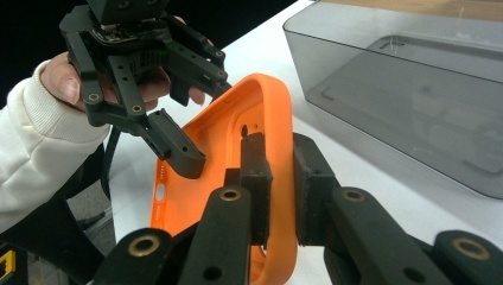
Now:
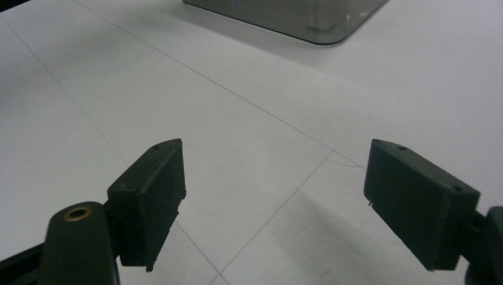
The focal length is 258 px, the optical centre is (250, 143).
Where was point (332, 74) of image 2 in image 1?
out of view
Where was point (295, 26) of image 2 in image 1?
[452, 167]
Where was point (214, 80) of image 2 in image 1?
hidden
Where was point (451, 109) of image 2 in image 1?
out of view
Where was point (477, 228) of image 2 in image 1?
on the gripper
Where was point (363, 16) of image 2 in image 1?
out of view
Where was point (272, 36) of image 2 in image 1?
[415, 166]
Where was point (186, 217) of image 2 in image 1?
out of view
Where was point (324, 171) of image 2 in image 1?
out of view
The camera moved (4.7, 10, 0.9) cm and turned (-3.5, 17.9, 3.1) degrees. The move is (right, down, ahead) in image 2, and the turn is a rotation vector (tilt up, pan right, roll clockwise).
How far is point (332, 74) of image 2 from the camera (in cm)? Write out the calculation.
Same point in image 1: out of view, so can't triangulate
Estimated depth: about 19.7 cm
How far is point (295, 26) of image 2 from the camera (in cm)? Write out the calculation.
Same point in image 1: (452, 167)
Lens distortion: small
Without the rotation = (452, 167) rotated by (3.5, -17.9, -3.1) degrees = (345, 141)
Parallax in y = 141 - 26 = 115 px
Pixels from centre = 141 - 143 = -2 px
Depth = (focal length * move down - pixels from centre * move ahead) / parallax = (258 * 10 - (-2) * 0.9) / 115 = (2580 - (-1.8)) / 115 = 2581.8 / 115 = 22.5 cm
